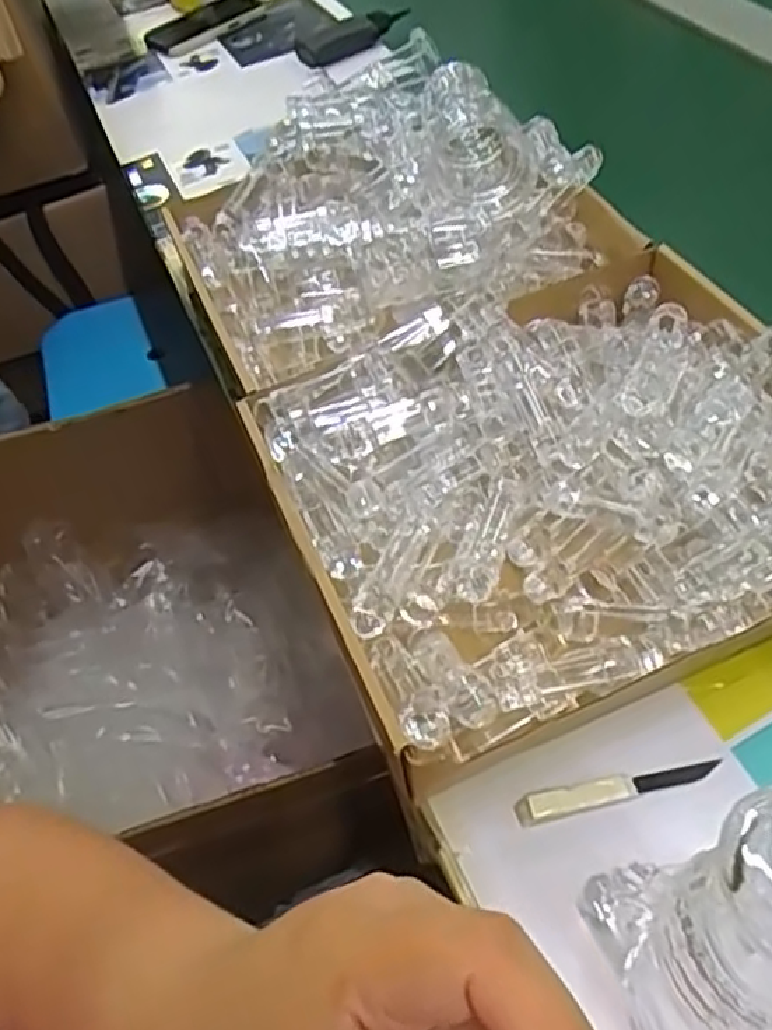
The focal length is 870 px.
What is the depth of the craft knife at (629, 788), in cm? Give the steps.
Edge pixels: (515, 814), (719, 760)
Actual size parallel to the image plane ≈ 10.2 cm
Size in pixels = √((719 - 515)² + (814 - 760)²) = 211 px
Depth = focal length × actual size / size in pixels = 870 × 10.2 / 211 = 42.1 cm
